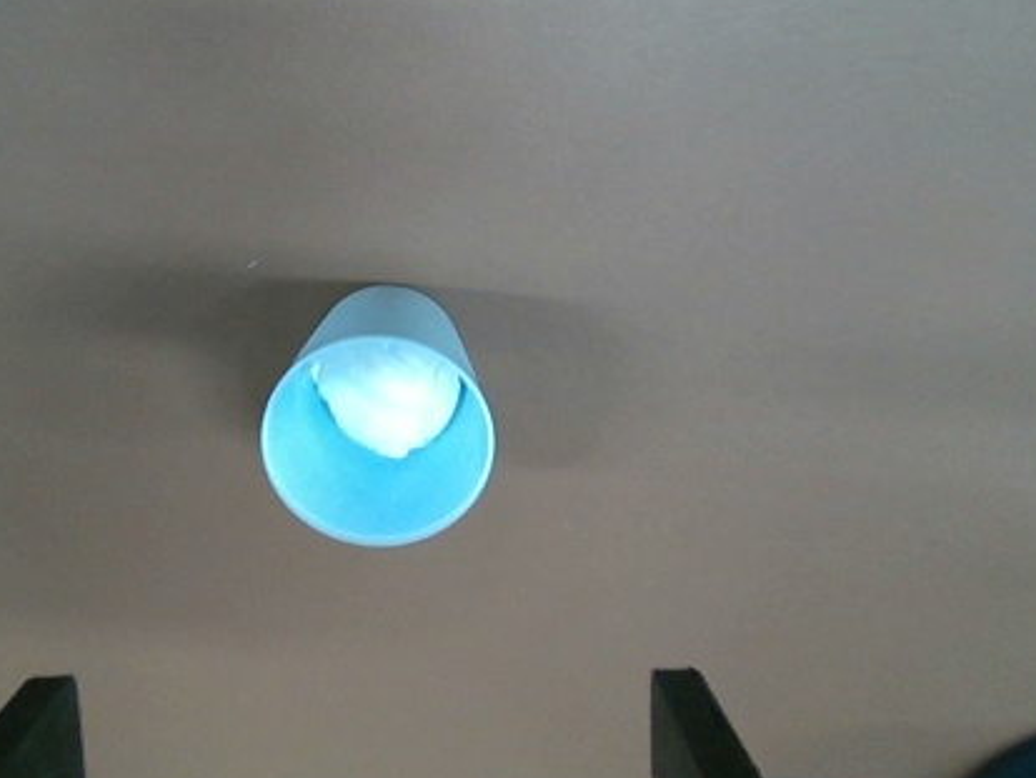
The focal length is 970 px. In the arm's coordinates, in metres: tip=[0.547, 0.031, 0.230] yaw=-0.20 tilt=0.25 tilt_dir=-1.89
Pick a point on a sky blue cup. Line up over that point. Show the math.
Sky blue cup: pixel (359, 496)
Where the gripper would land: (410, 332)
Error right in the image ~ -0.021 m
Error up in the image ~ -0.069 m
Image right, in the arm's axes = (cos(yaw), sin(yaw)) = (cos(-0.20), sin(-0.20)) = (0.980, -0.199)
Image up, in the arm's axes = (-sin(yaw), cos(yaw)) = (0.199, 0.980)
Move = error right * image right + error up * image up = -0.021 * (0.980, -0.199) + (-0.069) * (0.199, 0.980) = (-0.034, -0.063) m
Goal = tip + move = (0.547, 0.031) + (-0.034, -0.063) = (0.513, -0.032) m
Distance to move = sqrt((-0.034)**2 + (-0.063)**2) = 0.072 m
Lined up already (within 0.02 m)? 0.072 >= 0.02, so no
